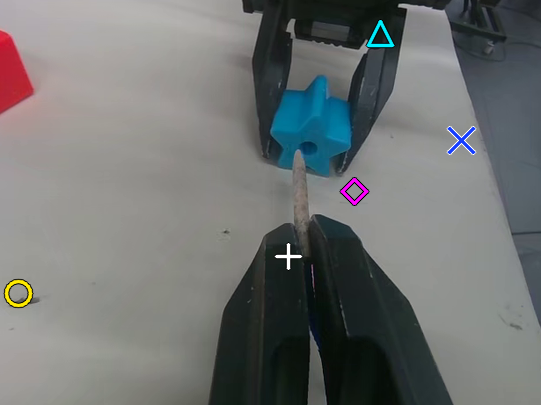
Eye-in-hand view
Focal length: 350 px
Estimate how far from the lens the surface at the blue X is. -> 18.9 cm
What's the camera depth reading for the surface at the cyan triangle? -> 16.1 cm
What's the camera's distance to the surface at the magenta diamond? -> 15.9 cm
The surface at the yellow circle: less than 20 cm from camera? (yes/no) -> yes
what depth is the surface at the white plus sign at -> 7.2 cm
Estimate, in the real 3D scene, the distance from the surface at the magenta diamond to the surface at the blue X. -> 7.9 cm
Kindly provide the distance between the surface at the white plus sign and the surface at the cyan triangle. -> 13.6 cm
